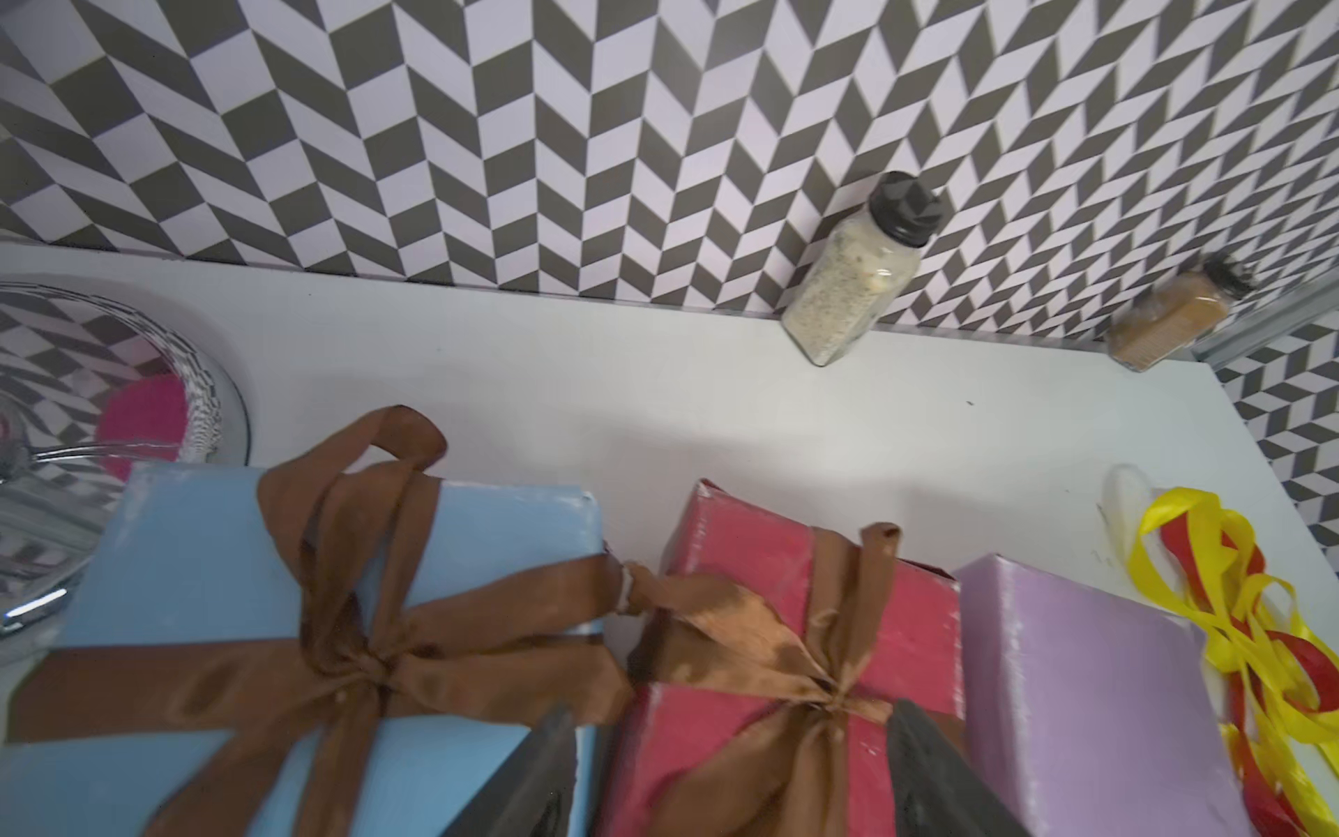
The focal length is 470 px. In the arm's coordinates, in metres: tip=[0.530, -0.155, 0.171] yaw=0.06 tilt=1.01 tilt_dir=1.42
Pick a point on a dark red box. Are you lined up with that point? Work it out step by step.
Dark red box: at (736, 542)
Where the gripper would land if lowered vertically: (631, 707)
Error right in the picture ≈ 0.038 m
Error up in the picture ≈ 0.054 m
Picture right, in the arm's axes = (cos(yaw), sin(yaw)) = (cos(0.06), sin(0.06)) = (0.998, 0.060)
Picture up, in the arm's axes = (-sin(yaw), cos(yaw)) = (-0.060, 0.998)
Move = error right · picture right + error up · picture up = 0.038 · (0.998, 0.060) + 0.054 · (-0.060, 0.998) = (0.035, 0.056) m
Target = tip + move = (0.530, -0.155) + (0.035, 0.056) = (0.565, -0.099) m
Distance to move = √(0.035² + 0.056²) = 0.066 m
Lined up (within 0.02 m)? 0.066 ≥ 0.02, so no
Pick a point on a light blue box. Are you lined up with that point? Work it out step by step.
Light blue box: at (188, 577)
Where the gripper would land if lowered vertically: (631, 707)
Error right in the picture ≈ -0.126 m
Error up in the picture ≈ 0.030 m
Picture right, in the arm's axes = (cos(yaw), sin(yaw)) = (cos(0.06), sin(0.06)) = (0.998, 0.060)
Picture up, in the arm's axes = (-sin(yaw), cos(yaw)) = (-0.060, 0.998)
Move = error right · picture right + error up · picture up = -0.126 · (0.998, 0.060) + 0.030 · (-0.060, 0.998) = (-0.128, 0.022) m
Target = tip + move = (0.530, -0.155) + (-0.128, 0.022) = (0.402, -0.133) m
Distance to move = √((-0.128)² + 0.022²) = 0.130 m
Lined up (within 0.02 m)? 0.130 ≥ 0.02, so no
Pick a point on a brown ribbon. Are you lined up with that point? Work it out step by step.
Brown ribbon: at (471, 655)
Where the gripper would land if lowered vertically: (631, 707)
Error right in the picture ≈ -0.050 m
Error up in the picture ≈ 0.012 m
Picture right, in the arm's axes = (cos(yaw), sin(yaw)) = (cos(0.06), sin(0.06)) = (0.998, 0.060)
Picture up, in the arm's axes = (-sin(yaw), cos(yaw)) = (-0.060, 0.998)
Move = error right · picture right + error up · picture up = -0.050 · (0.998, 0.060) + 0.012 · (-0.060, 0.998) = (-0.051, 0.009) m
Target = tip + move = (0.530, -0.155) + (-0.051, 0.009) = (0.479, -0.146) m
Distance to move = √((-0.051)² + 0.009²) = 0.052 m
Lined up (within 0.02 m)? 0.052 ≥ 0.02, so no
